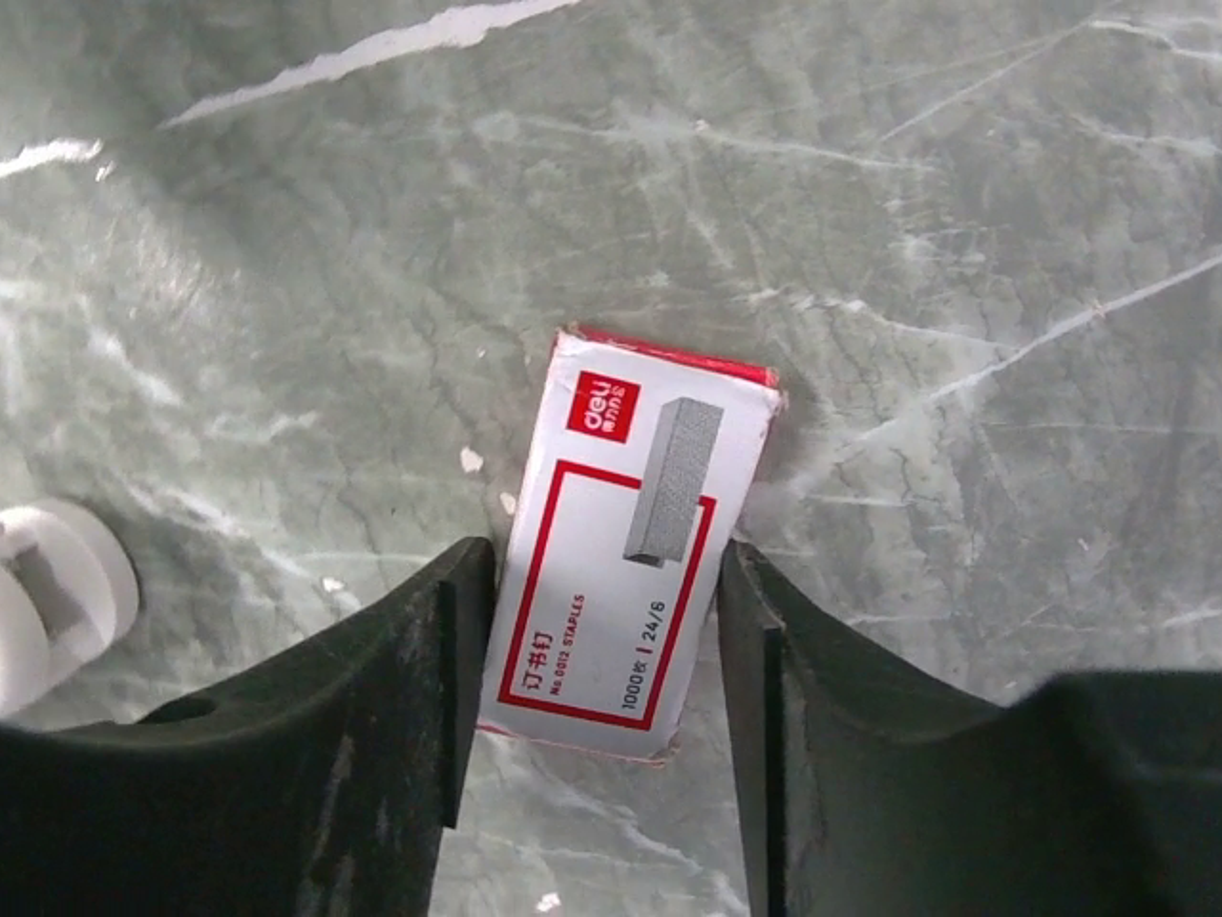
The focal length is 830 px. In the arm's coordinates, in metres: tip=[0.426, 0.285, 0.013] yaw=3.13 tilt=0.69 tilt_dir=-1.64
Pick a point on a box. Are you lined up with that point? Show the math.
Box: at (653, 411)
Going straight down, the gripper lands at: (605, 558)
Error right in the image: about 0.008 m
Error up in the image: about 0.028 m
Image right, in the arm's axes = (cos(yaw), sin(yaw)) = (cos(3.13), sin(3.13)) = (-1.000, 0.012)
Image up, in the arm's axes = (-sin(yaw), cos(yaw)) = (-0.012, -1.000)
Move = error right * image right + error up * image up = 0.008 * (-1.000, 0.012) + 0.028 * (-0.012, -1.000) = (-0.008, -0.028) m
Goal = tip + move = (0.426, 0.285) + (-0.008, -0.028) = (0.418, 0.257) m
Length of the move = sqrt((-0.008)^2 + (-0.028)^2) = 0.029 m
Lined up (within 0.02 m)? 0.029 >= 0.02, so no
